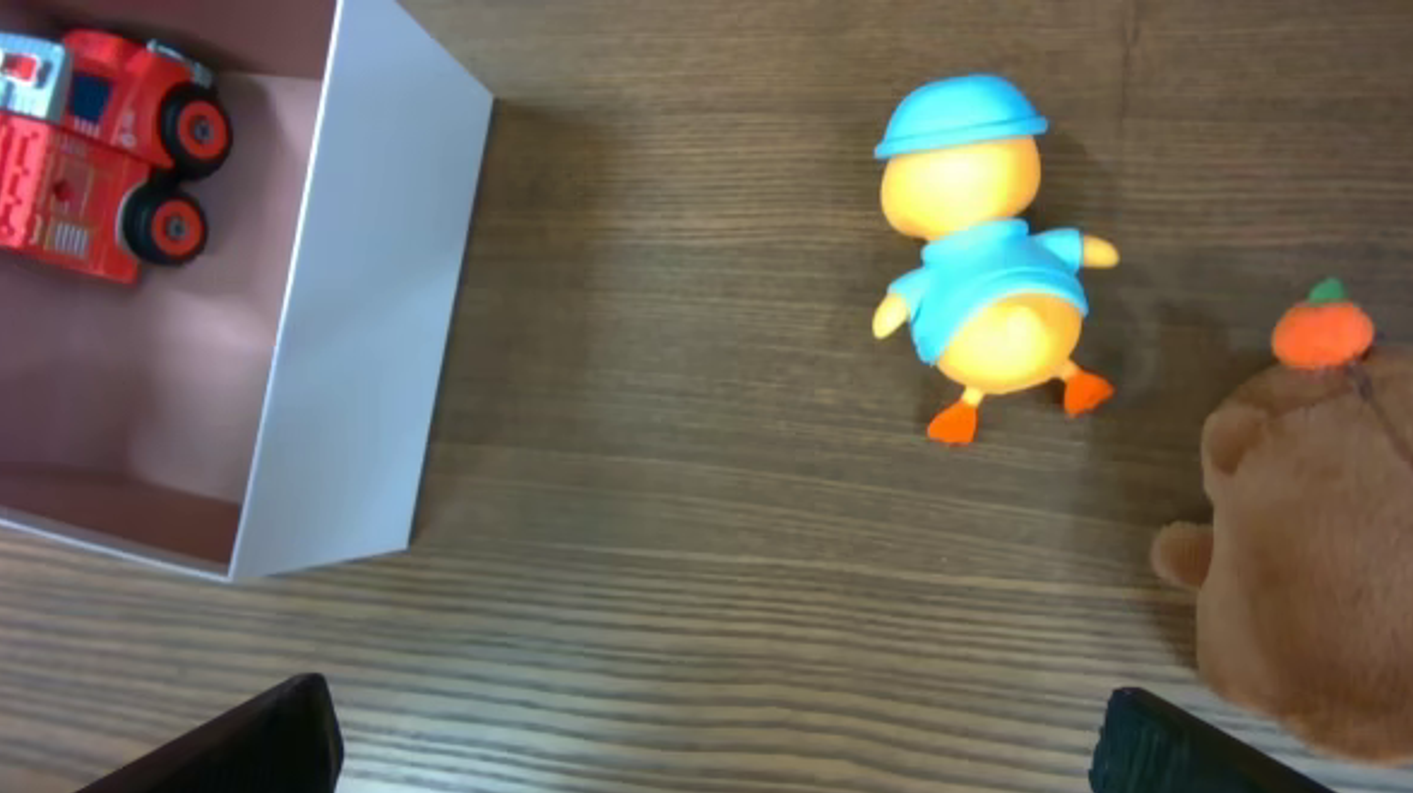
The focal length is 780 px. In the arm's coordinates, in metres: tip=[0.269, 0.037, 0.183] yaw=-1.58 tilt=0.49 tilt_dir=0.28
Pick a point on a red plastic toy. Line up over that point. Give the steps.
Red plastic toy: at (99, 123)
Spot straight below the gripper: (812, 547)
Offset right in the picture ≈ -0.265 m
Offset up in the picture ≈ 0.158 m
Picture right, in the arm's axes = (cos(yaw), sin(yaw)) = (cos(-1.58), sin(-1.58)) = (-0.009, -1.000)
Picture up, in the arm's axes = (-sin(yaw), cos(yaw)) = (1.000, -0.009)
Move = offset right × picture right + offset up × picture up = -0.265 × (-0.009, -1.000) + 0.158 × (1.000, -0.009) = (0.160, 0.264) m
Target = tip + move = (0.269, 0.037) + (0.160, 0.264) = (0.429, 0.301) m
Distance to move = √(0.160² + 0.264²) = 0.309 m
Lined up before moving (within 0.02 m)? 0.309 ≥ 0.02, so no
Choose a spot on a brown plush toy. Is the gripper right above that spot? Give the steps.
Brown plush toy: at (1344, 565)
Spot straight below the gripper: (812, 547)
Offset right in the picture ≈ 0.138 m
Offset up in the picture ≈ 0.005 m (as if seen from straight overhead; perspective puts the point's pixel below the landing spot)
Picture right, in the arm's axes = (cos(yaw), sin(yaw)) = (cos(-1.58), sin(-1.58)) = (-0.009, -1.000)
Picture up, in the arm's axes = (-sin(yaw), cos(yaw)) = (1.000, -0.009)
Move = offset right × picture right + offset up × picture up = 0.138 × (-0.009, -1.000) + 0.005 × (1.000, -0.009) = (0.004, -0.138) m
Target = tip + move = (0.269, 0.037) + (0.004, -0.138) = (0.273, -0.101) m
Distance to move = √(0.004² + (-0.138)²) = 0.138 m
Lined up (within 0.02 m)? 0.138 ≥ 0.02, so no
